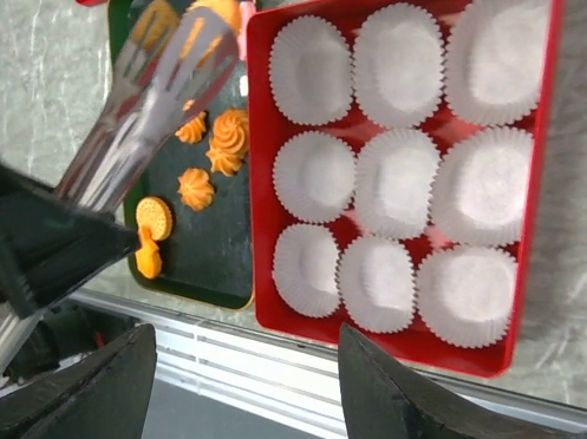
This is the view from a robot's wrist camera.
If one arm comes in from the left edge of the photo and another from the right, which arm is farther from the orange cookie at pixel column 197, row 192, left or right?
Right.

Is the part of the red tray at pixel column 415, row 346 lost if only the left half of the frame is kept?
Yes.

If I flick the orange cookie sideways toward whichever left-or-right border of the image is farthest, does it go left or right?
Right.

